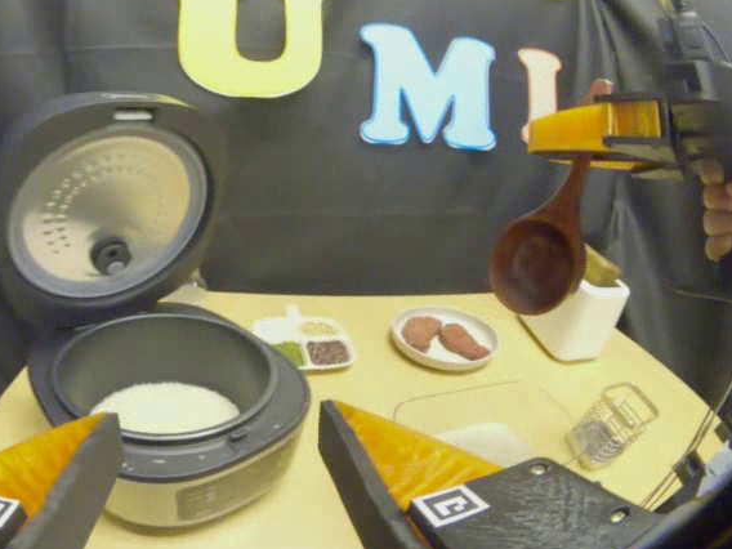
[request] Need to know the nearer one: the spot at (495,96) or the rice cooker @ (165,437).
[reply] The rice cooker @ (165,437)
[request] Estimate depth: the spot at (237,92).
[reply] 729 millimetres
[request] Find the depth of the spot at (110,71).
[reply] 610 millimetres
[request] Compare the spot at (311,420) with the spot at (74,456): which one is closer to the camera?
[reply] The spot at (74,456)
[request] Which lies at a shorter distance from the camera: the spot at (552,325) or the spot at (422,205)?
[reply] The spot at (552,325)
